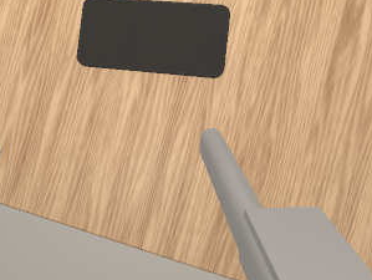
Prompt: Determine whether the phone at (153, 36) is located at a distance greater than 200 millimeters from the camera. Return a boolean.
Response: true

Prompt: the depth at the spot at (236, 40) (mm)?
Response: 406 millimeters

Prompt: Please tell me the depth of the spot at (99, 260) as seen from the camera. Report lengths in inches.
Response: 42.4 inches

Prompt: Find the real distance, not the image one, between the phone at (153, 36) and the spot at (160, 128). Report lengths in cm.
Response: 9.8 centimeters

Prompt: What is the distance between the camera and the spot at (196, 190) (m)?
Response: 0.409 meters

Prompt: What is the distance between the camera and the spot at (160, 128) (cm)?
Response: 40.9 centimeters

